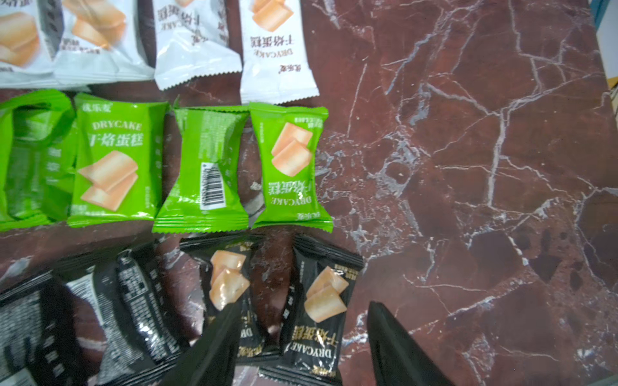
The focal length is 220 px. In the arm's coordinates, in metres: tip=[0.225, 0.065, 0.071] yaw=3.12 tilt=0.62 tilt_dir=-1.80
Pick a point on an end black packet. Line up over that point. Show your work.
End black packet: pixel (321, 307)
Spot straight below the gripper: (293, 281)
Gap right in the image ~ 0.017 m
Gap up in the image ~ -0.015 m
Image right, in the arm's axes = (cos(yaw), sin(yaw)) = (cos(3.12), sin(3.12)) = (-1.000, 0.022)
Image up, in the arm's axes = (-sin(yaw), cos(yaw)) = (-0.022, -1.000)
Move = gap right * image right + gap up * image up = 0.017 * (-1.000, 0.022) + (-0.015) * (-0.022, -1.000) = (-0.017, 0.015) m
New position = tip + move = (0.225, 0.065) + (-0.017, 0.015) = (0.208, 0.080) m
Length of the move = sqrt((-0.017)**2 + 0.015**2) = 0.023 m
Already lined up (within 0.02 m)? 0.023 >= 0.02, so no
